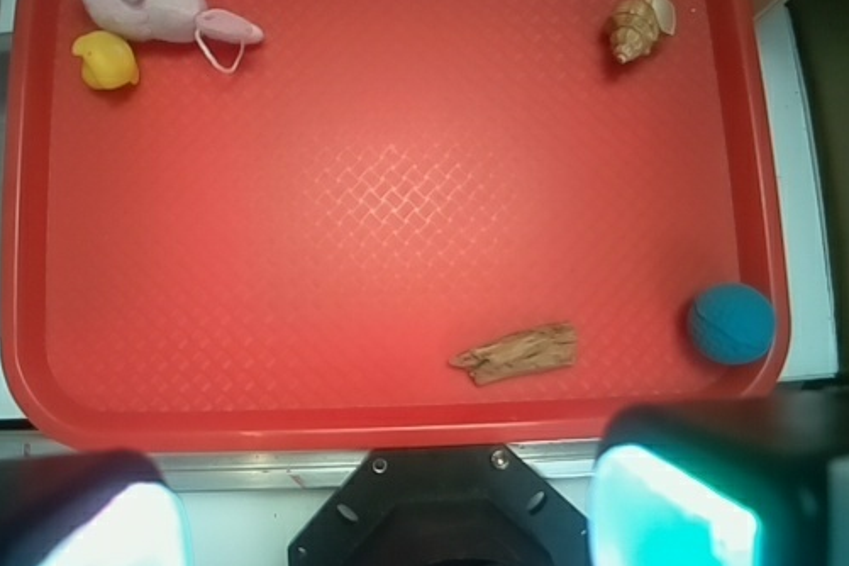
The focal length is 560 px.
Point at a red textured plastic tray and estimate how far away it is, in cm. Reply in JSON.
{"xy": [390, 212], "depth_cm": 34.0}
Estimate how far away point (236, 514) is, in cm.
33.2
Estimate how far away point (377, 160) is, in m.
0.343
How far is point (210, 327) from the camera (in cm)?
33.4
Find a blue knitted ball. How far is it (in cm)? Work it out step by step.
Location: (731, 321)
Edge pixels: (688, 324), (775, 324)
Size in pixels = 775 - 688 = 87 px
Physical size: about 4.9 cm
Distance = focal length * physical size / size in pixels = 560 * 4.9 / 87 = 31.5 cm
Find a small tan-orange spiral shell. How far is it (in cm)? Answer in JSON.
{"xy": [643, 16], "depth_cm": 33.0}
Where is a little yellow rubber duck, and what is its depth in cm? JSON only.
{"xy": [105, 58], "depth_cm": 32.8}
